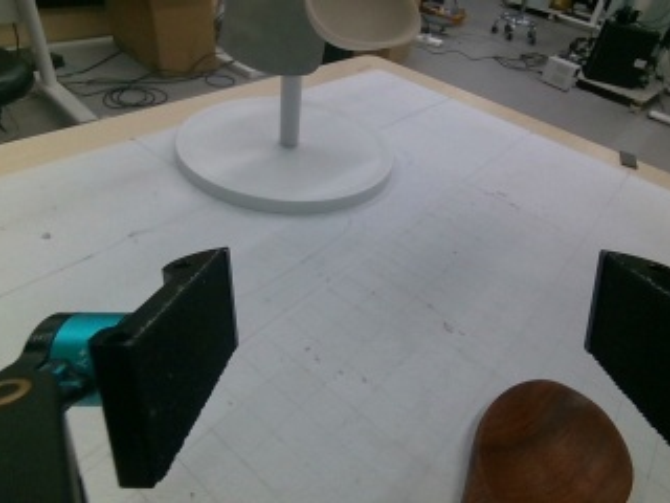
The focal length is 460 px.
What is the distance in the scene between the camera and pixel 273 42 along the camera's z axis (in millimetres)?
346

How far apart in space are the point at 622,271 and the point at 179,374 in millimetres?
85

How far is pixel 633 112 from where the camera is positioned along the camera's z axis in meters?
2.585

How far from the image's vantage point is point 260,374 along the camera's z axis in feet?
0.856

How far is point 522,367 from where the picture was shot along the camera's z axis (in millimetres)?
282

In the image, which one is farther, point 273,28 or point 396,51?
point 396,51

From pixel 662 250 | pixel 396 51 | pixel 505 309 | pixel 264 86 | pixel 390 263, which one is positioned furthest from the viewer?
pixel 396 51

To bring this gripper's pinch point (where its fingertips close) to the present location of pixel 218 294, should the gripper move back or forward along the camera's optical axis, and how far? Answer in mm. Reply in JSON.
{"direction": "back", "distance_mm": 25}

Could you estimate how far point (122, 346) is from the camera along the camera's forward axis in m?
0.063

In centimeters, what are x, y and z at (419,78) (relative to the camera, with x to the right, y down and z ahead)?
(13.8, -27.8, 72.3)

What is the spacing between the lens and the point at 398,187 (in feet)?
1.415

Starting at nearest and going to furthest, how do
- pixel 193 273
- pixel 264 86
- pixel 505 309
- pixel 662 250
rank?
pixel 193 273 → pixel 505 309 → pixel 662 250 → pixel 264 86

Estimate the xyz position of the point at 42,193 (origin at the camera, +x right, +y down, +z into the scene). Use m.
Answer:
(-0.225, -0.045, 0.366)

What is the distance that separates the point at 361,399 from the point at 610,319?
0.599 feet

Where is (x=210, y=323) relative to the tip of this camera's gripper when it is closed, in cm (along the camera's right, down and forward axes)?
(-4.0, 0.6, -2.9)

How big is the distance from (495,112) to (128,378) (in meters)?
0.669

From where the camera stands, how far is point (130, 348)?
2.48 inches

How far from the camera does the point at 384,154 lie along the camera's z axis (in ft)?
1.491

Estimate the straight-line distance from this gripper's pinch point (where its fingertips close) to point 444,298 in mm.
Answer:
221

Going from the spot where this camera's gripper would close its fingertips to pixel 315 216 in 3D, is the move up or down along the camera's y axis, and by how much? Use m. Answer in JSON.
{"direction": "up", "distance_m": 0.036}

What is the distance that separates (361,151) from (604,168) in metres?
0.302

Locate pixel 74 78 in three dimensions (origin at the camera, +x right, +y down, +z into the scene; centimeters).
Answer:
(-109.1, -72.7, 197.9)

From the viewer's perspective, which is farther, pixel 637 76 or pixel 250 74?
pixel 637 76

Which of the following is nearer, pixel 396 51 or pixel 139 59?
pixel 139 59

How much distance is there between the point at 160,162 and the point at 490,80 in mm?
2671

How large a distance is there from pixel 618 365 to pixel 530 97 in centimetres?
280.9

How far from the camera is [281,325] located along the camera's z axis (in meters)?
0.290
